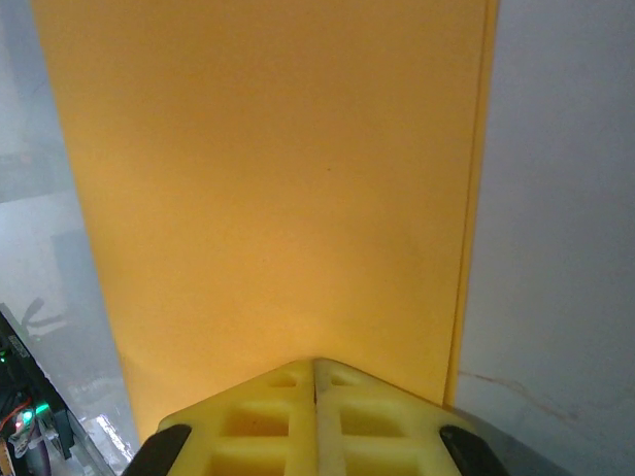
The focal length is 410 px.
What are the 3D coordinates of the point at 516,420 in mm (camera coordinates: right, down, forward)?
(32, 29, 64)

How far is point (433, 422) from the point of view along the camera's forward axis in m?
0.065

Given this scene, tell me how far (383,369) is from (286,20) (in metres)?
0.066

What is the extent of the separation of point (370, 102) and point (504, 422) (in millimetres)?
56

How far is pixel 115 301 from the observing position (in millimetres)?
170

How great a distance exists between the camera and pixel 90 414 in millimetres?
278

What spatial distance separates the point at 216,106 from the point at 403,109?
45 mm

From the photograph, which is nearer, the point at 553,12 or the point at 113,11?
the point at 553,12

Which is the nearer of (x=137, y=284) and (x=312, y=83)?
(x=312, y=83)

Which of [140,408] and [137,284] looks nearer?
[137,284]

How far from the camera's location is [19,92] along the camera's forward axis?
17.8 cm

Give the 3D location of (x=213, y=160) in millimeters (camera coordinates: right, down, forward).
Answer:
(-24, -18, 93)

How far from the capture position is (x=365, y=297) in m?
0.075

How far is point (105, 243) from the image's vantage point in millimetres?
159

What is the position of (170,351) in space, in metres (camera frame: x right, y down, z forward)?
(-0.053, 0.041, 0.145)

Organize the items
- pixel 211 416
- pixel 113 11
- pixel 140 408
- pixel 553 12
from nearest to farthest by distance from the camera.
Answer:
1. pixel 553 12
2. pixel 211 416
3. pixel 113 11
4. pixel 140 408

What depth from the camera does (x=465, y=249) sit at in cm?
6.0

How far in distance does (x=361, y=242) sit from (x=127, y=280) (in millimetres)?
117

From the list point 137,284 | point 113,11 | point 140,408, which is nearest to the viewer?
point 113,11

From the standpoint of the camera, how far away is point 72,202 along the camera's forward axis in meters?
0.171

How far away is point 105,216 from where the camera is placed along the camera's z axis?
0.151 meters
